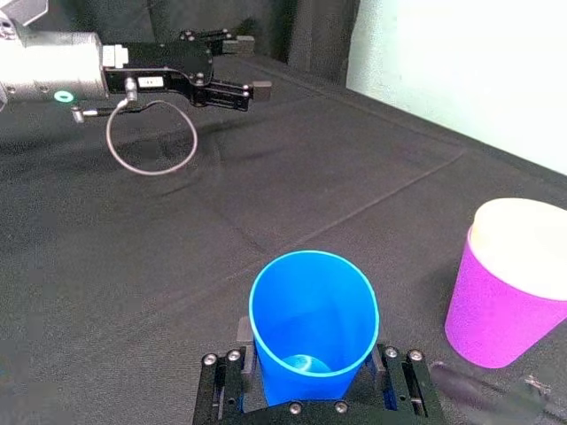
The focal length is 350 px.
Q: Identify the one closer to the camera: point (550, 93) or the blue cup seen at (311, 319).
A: The blue cup seen at (311, 319) is in front.
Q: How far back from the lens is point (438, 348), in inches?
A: 9.0 inches, roughly.
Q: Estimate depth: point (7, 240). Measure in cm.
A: 31.4 centimetres from the camera.
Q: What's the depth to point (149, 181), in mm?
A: Point (149, 181) sits about 387 millimetres away.
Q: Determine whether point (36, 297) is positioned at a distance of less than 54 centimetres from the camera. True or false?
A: True
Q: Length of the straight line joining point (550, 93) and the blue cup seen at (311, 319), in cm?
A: They're about 64.7 centimetres apart.
